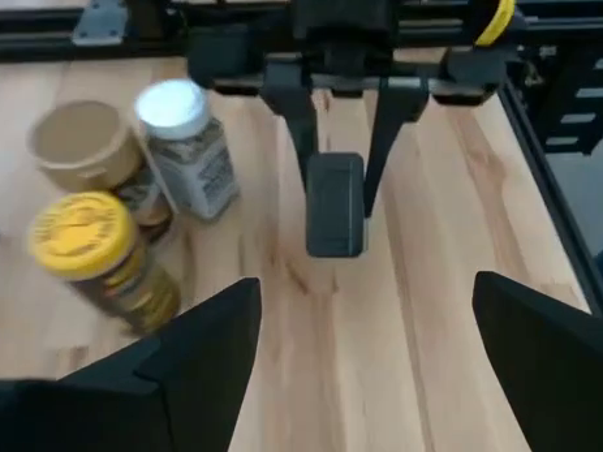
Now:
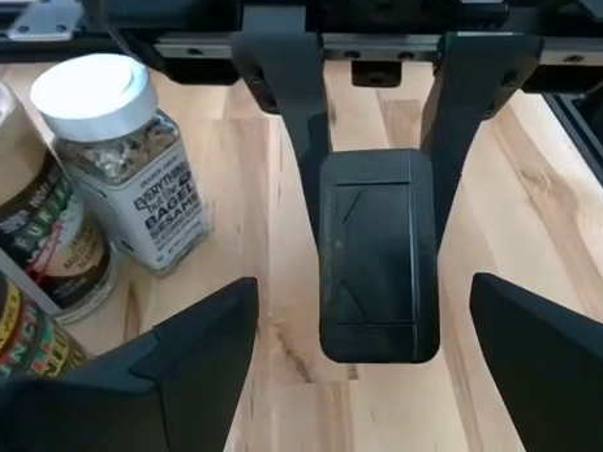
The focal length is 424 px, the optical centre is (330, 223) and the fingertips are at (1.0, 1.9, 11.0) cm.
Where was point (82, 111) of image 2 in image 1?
[168, 121]
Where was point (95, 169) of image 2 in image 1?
[174, 155]
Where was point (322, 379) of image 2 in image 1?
[314, 291]
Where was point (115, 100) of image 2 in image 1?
[187, 114]
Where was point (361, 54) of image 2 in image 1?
[335, 87]
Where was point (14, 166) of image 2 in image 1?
[130, 158]
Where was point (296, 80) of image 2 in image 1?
[295, 109]
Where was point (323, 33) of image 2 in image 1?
[312, 74]
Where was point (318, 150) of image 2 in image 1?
[307, 150]
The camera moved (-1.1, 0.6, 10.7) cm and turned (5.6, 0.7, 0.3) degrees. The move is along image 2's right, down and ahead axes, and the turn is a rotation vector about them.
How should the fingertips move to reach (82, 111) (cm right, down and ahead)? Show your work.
Same point in image 1: (168, 121)
Lens distortion: small
With the camera's turn undone = (168, 121) rotated by (-5.6, -0.7, -0.3) degrees = (165, 164)
Disparity in x = 165 - 82 = 83 px
Pixels from centre = 165 - 330 = -165 px
Depth = (focal length * move right - pixels from centre * move ahead) / disparity = (424 * (-1.1) - (-165) * 10.7) / 83 = (-466.4 - (-1765.5)) / 83 = 1299.1 / 83 = 15.7 cm
Right of the camera = (x - centre x) * depth / focal length = (82 - 330) * 15.7 / 424 = -9.2 cm
Down from the camera = (y - centre y) * depth / focal length = (111 - 223) * 15.7 / 424 = -4.1 cm
From the fingertips = (right, down, depth) - fingertips = (-9.2, -4.1, 15.7) - (1.0, 1.9, 11.0) = (-10.2, -6.0, 4.7) cm
Between the fingers? no
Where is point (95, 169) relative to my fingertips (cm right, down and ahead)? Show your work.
Same point in image 1: (174, 155)
Lens distortion: small
With the camera's turn undone = (174, 155) rotated by (-5.6, -0.7, -0.3) degrees = (170, 198)
Disparity in x = 170 - 95 = 75 px
Pixels from centre = 170 - 330 = -160 px
Depth = (focal length * move right - pixels from centre * move ahead) / disparity = (424 * (-1.1) - (-160) * 10.7) / 75 = (-466.4 - (-1712)) / 75 = 1245.6 / 75 = 16.6 cm
Right of the camera = (x - centre x) * depth / focal length = (95 - 330) * 16.6 / 424 = -9.2 cm
Down from the camera = (y - centre y) * depth / focal length = (169 - 223) * 16.6 / 424 = -2.1 cm
From the fingertips = (right, down, depth) - fingertips = (-9.2, -2.1, 16.6) - (1.0, 1.9, 11.0) = (-10.2, -4.0, 5.6) cm
Between the fingers? no
